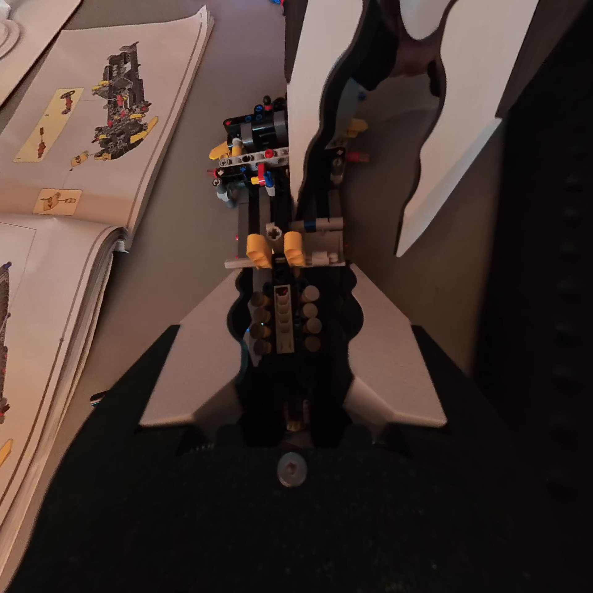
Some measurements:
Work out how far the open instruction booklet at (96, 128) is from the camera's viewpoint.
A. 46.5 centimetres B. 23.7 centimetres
B.
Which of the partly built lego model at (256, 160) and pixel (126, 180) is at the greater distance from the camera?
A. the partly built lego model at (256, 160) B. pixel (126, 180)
B.
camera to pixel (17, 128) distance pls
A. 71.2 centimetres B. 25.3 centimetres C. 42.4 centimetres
B.
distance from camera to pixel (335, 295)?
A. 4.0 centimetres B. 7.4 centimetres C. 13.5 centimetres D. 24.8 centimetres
C.
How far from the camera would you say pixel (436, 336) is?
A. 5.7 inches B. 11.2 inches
A.
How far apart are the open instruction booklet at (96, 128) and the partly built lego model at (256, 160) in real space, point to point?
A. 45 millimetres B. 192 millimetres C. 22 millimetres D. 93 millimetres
B.
